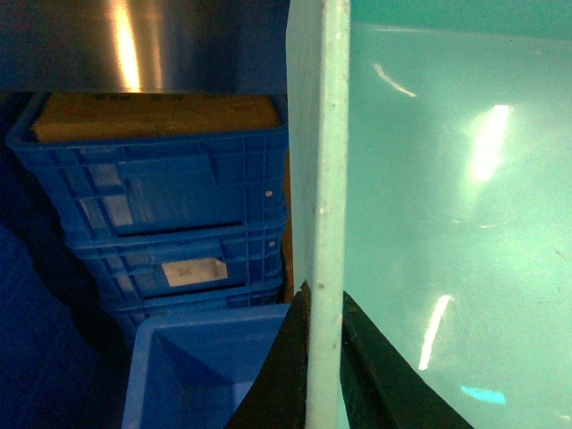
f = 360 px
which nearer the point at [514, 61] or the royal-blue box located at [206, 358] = point at [514, 61]
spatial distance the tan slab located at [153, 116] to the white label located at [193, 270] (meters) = 0.236
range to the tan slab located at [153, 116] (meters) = 0.444
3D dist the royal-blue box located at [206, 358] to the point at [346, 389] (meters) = 0.409
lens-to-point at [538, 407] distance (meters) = 0.170
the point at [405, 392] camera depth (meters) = 0.065
